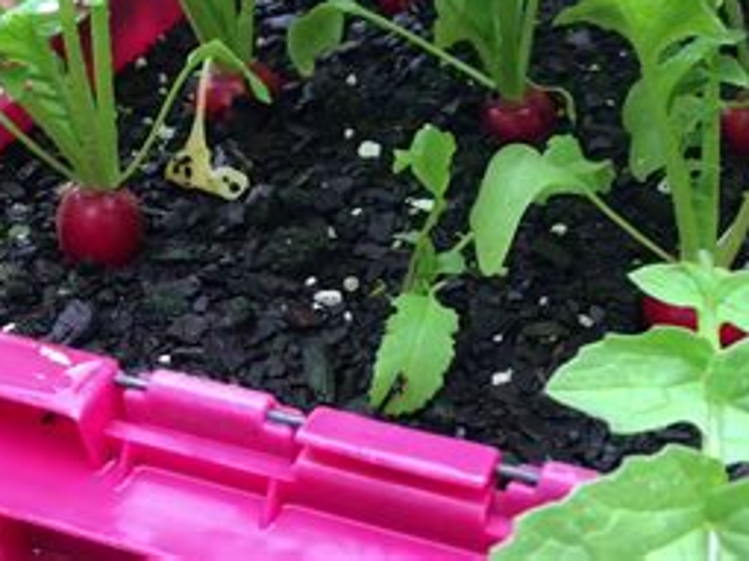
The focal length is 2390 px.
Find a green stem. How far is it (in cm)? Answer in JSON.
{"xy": [101, 45], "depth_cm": 66.0}
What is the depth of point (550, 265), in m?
0.665
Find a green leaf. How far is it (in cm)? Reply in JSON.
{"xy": [747, 403], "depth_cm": 49.9}
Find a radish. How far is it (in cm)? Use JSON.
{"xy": [685, 318], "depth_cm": 62.8}
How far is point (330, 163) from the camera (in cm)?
71.2
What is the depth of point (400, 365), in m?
0.607
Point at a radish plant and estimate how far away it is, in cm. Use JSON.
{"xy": [418, 292], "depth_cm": 63.1}
